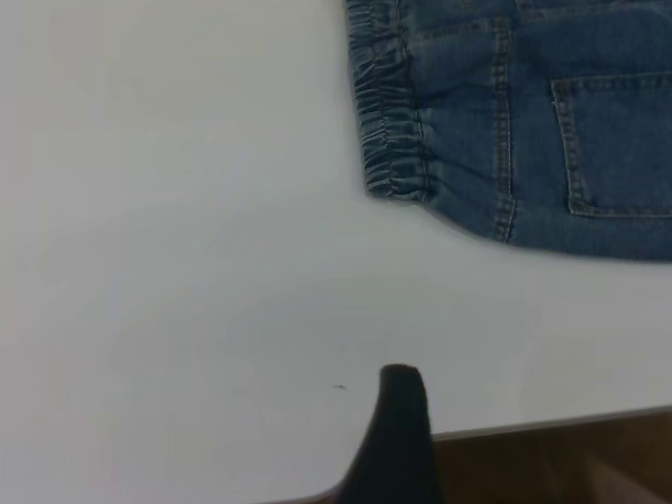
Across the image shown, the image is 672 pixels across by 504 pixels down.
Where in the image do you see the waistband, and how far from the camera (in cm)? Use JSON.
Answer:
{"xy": [388, 111], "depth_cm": 48.3}

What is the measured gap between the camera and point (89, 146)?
19.70 inches

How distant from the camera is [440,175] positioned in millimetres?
463

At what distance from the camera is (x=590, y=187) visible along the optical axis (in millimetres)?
455

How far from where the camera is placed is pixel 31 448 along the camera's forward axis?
1.272 ft

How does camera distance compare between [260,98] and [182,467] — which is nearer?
[182,467]

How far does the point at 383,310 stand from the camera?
0.427 metres

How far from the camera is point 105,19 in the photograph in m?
0.556

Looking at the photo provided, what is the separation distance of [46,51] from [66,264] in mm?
197

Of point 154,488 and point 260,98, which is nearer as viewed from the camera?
point 154,488

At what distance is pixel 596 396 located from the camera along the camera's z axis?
38.9 centimetres

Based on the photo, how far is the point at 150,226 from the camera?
0.467 metres

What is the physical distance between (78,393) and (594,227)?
340mm

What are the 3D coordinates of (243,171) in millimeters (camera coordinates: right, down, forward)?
(-67, -59, 489)

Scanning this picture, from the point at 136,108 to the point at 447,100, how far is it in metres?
0.232

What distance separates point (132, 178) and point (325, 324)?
181 millimetres

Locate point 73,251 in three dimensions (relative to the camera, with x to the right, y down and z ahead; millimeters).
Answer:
(-177, 0, 458)
